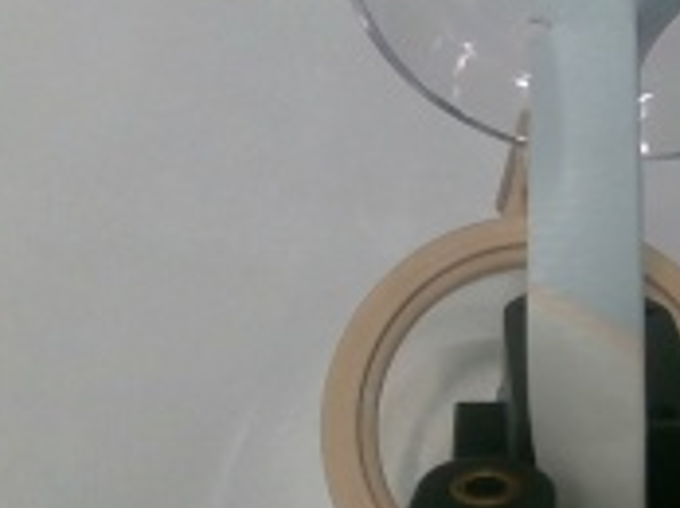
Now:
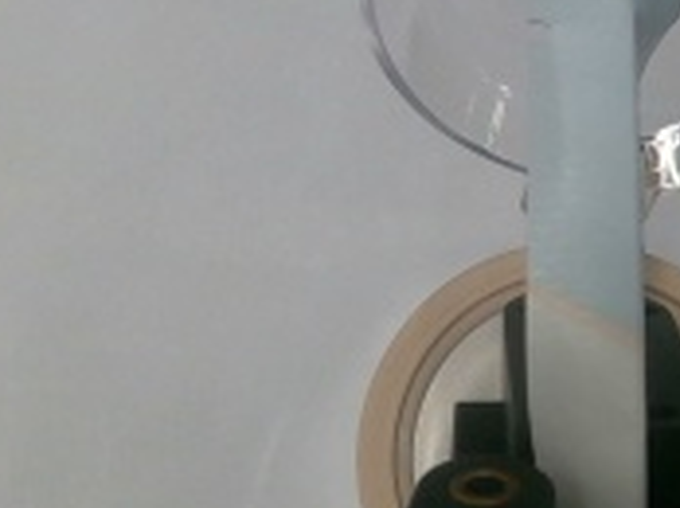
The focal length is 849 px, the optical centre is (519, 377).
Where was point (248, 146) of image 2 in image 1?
[230, 148]
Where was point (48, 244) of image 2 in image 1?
[26, 235]
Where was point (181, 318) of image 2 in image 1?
[156, 312]
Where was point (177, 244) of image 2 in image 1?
[156, 239]
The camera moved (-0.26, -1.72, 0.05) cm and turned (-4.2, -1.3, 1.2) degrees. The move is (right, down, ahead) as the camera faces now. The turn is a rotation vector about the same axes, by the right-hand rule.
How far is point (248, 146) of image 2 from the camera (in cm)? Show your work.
Same point in image 1: (230, 148)
Lens distortion: small
Corrected for the turn = (230, 148) rotated by (4.2, 1.3, -1.2) degrees = (240, 88)
Shift in y = 88 - 146 = -58 px
Pixels from centre = 88 - 377 = -289 px
Depth = (focal length × move down - pixels from centre × move ahead) / shift = (849 × (-1.72) - (-289) × 0.05) / (-58) = (-1460.28 - (-14.45)) / (-58) = -1445.83 / (-58) = 24.9 cm
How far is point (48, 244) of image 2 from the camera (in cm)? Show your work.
Same point in image 1: (26, 235)
Lens distortion: small
Corrected for the turn = (26, 235) rotated by (4.2, 1.3, -1.2) degrees = (41, 183)
Shift in y = 183 - 244 = -61 px
Pixels from centre = 183 - 377 = -194 px
Depth = (focal length × move down - pixels from centre × move ahead) / shift = (849 × (-1.72) - (-194) × 0.05) / (-61) = (-1460.28 - (-9.7)) / (-61) = -1450.58 / (-61) = 23.8 cm
